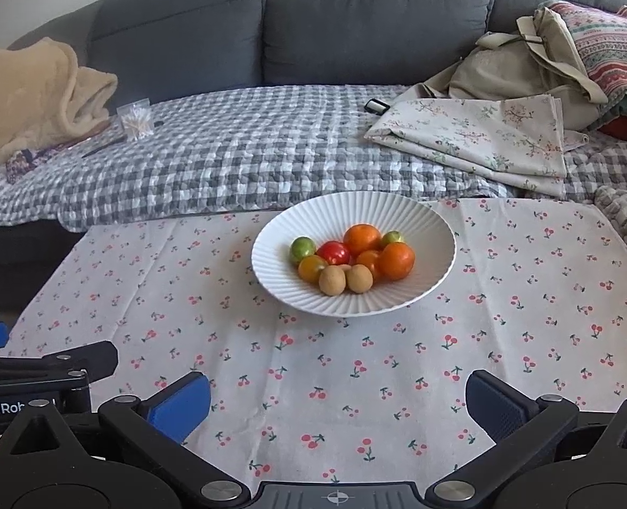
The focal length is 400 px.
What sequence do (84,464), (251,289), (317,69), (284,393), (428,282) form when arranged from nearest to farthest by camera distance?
(84,464) → (284,393) → (428,282) → (251,289) → (317,69)

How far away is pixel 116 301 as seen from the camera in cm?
45.5

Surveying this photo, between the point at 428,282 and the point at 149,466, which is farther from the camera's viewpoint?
the point at 428,282

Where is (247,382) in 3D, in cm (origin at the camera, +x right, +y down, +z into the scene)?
(-6.0, 11.4, 34.0)

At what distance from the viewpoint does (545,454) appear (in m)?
0.062

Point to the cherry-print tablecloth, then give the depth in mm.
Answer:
(525,311), 359 mm

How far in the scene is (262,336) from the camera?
0.385 metres

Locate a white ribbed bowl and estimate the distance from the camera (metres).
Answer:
[285, 226], 0.475 metres

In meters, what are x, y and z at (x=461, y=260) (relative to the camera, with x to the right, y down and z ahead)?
(0.170, 0.005, 0.437)

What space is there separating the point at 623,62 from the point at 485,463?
775mm

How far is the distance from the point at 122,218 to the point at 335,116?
42.2 cm

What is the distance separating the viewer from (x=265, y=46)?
3.198 feet

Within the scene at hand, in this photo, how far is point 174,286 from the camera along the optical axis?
0.464 metres

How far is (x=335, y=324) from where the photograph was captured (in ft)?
1.267

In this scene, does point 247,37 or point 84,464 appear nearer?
point 84,464

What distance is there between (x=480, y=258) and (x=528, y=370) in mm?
162

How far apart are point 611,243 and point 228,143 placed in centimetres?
58.2

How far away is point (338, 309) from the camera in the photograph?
13.82 inches

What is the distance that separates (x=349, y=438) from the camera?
284 mm
